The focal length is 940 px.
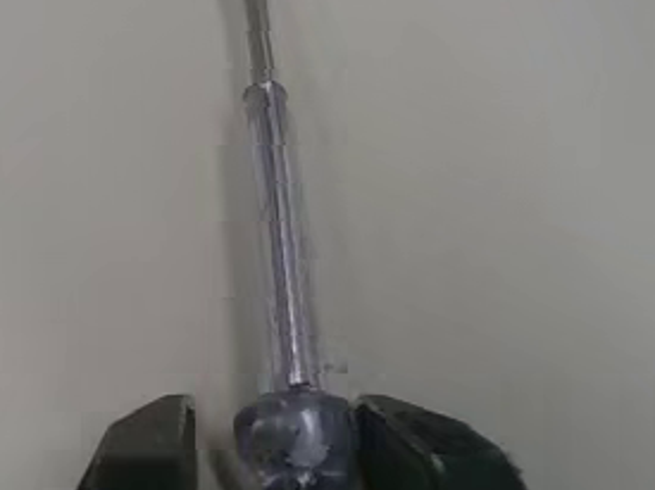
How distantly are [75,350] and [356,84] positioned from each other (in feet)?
0.156

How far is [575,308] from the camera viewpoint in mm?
110

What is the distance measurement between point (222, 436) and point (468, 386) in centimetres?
2.7

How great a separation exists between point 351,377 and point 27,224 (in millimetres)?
40

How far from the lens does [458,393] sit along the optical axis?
4.06 inches

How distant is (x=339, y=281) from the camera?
10.7 cm

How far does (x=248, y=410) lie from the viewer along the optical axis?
97mm

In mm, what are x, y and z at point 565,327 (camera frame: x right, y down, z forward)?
(26, 9, 108)

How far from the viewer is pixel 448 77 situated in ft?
0.395

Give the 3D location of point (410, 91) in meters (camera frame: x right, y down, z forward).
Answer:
(0.010, -0.018, 0.119)

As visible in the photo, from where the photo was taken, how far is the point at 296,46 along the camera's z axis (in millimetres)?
119

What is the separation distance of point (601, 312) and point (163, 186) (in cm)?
5.2

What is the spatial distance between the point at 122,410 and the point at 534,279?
0.049m

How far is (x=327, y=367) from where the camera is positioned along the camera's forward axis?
10.2cm

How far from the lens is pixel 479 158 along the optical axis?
0.116 metres

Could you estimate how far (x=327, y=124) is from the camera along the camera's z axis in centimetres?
11.5

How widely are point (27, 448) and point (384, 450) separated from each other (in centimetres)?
3.7

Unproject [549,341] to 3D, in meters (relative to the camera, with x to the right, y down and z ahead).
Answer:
(0.024, 0.011, 0.107)
